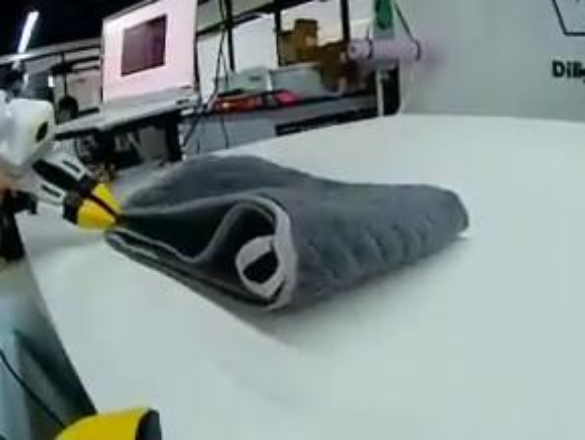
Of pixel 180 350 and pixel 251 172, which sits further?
pixel 251 172

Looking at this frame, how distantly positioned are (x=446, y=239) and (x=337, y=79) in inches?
115.43

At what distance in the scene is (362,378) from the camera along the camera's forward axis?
7.60 inches

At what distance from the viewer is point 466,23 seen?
2.526m

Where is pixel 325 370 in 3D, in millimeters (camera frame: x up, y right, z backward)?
(-75, 14, -203)

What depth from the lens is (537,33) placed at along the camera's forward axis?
222.5cm

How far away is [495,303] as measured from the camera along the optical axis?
0.232 metres

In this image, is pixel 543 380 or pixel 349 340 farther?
pixel 349 340

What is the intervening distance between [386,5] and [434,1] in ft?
1.529

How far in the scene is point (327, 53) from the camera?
2.996 metres

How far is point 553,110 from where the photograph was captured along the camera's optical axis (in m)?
2.331

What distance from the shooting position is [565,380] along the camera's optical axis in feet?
0.512

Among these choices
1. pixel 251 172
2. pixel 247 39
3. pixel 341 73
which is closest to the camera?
pixel 251 172

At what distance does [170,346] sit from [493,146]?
666 mm

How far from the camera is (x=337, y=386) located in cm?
19.0

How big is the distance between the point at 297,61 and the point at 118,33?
2.312m

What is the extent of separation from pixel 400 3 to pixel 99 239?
3.009 metres

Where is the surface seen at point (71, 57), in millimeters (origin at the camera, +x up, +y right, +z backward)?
(2336, -3435, -5433)

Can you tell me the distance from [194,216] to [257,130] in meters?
2.369

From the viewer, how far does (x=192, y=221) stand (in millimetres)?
300

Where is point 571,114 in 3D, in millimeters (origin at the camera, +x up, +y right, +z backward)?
(705, 1774, -2252)

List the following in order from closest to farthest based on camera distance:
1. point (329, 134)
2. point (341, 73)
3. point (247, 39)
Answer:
1. point (329, 134)
2. point (341, 73)
3. point (247, 39)

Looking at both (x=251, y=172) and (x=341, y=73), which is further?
(x=341, y=73)
